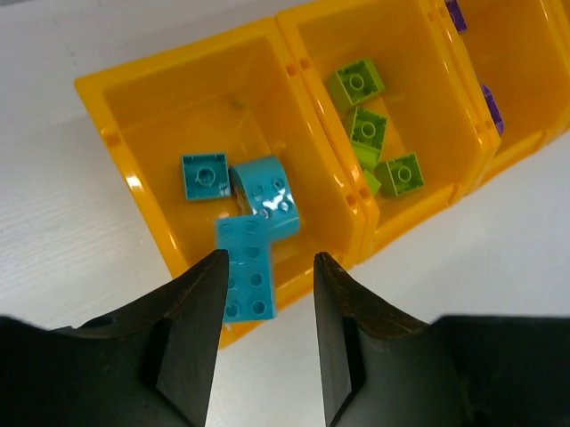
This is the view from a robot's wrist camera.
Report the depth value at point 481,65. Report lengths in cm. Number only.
34.5
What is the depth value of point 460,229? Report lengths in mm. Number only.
344
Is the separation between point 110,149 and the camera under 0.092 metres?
no
